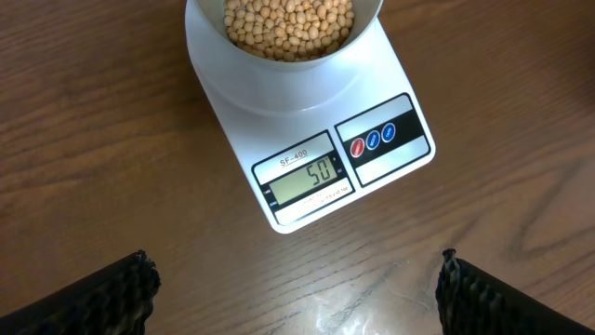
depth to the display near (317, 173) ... 241 millimetres.
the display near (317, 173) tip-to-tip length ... 51 millimetres.
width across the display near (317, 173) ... 18 millimetres.
